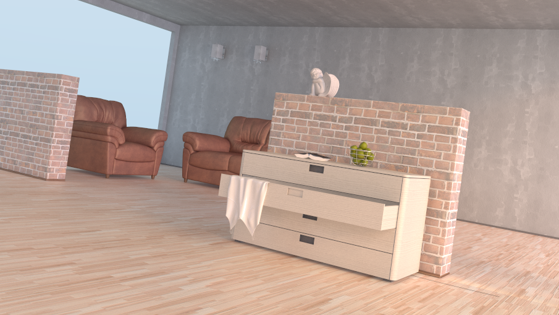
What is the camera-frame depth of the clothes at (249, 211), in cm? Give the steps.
Edges: (266, 181), (253, 239)
Physical span parallel to the image plane ~ 36.5 cm
Span in pixels = sqrt((266 - 253)**2 + (239 - 181)**2) = 59 px
Focal length ~ 550 px
Depth = focal length * physical span / span in pixels = 550 * 36.5 / 59 = 340.3 cm
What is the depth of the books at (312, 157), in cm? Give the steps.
Edges: (294, 153), (330, 159)
Physical span parallel to the image plane ~ 23.5 cm
Span in pixels = sqrt((330 - 294)**2 + (159 - 153)**2) = 36 px
Depth = focal length * physical span / span in pixels = 550 * 23.5 / 36 = 359.0 cm
